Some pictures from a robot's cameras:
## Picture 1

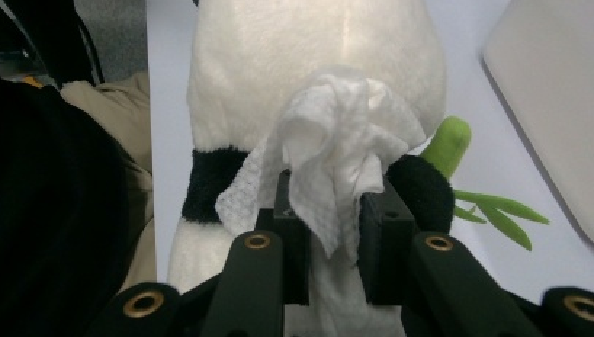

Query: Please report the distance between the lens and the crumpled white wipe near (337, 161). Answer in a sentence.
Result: Along the camera's viewing axis, the crumpled white wipe near (337, 161) is 8.6 centimetres out.
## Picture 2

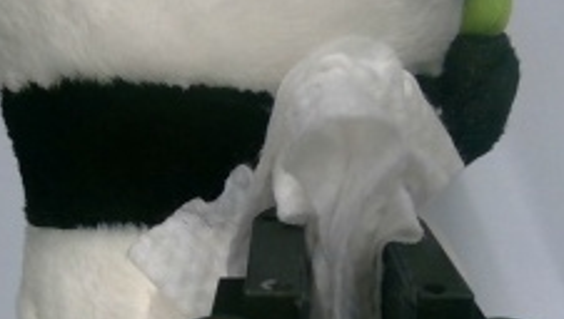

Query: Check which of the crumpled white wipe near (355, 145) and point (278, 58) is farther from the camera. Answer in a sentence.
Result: Between the crumpled white wipe near (355, 145) and point (278, 58), the one lying at greater depth is point (278, 58).
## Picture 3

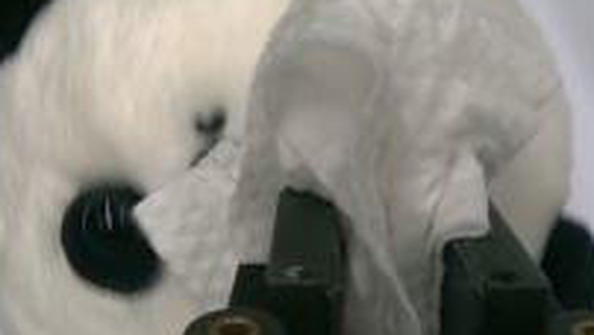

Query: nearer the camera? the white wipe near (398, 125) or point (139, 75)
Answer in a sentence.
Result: From the camera's viewpoint, the closer of the white wipe near (398, 125) and point (139, 75) is the white wipe near (398, 125).
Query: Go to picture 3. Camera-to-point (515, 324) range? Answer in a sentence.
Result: From the lens, point (515, 324) is about 6.9 centimetres away.
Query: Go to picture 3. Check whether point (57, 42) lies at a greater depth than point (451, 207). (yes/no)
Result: yes
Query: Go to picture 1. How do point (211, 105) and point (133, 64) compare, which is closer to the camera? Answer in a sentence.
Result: From the camera's viewpoint, the closer of point (211, 105) and point (133, 64) is point (211, 105).
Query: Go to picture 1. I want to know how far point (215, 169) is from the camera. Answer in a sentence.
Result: Point (215, 169) has a depth from the camera of 11.8 centimetres.
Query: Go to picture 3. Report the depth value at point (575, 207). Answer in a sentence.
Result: By my estimate, point (575, 207) is 21.5 centimetres from the camera.
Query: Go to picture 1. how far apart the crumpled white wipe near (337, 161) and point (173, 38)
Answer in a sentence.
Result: The estimated distance from point (173, 38) to the crumpled white wipe near (337, 161) is 30.7 centimetres.
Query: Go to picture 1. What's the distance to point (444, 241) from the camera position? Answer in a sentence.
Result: The distance from the camera to point (444, 241) comes out to 6.9 centimetres.
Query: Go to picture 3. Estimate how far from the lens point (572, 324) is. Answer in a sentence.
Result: Measured from the camera, point (572, 324) is 6.7 centimetres away.
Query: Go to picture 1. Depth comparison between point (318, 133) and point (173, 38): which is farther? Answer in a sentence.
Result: From the camera's viewpoint, the farther of point (318, 133) and point (173, 38) is point (173, 38).
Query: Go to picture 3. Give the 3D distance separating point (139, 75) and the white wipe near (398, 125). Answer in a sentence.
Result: Going straight from point (139, 75) to the white wipe near (398, 125) covers 5.7 centimetres.
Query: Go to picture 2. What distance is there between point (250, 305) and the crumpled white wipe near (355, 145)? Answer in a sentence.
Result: As the crow flies, point (250, 305) to the crumpled white wipe near (355, 145) is 3.0 centimetres.
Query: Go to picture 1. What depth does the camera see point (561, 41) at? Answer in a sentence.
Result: The distance between the lens and point (561, 41) is 24.3 centimetres.
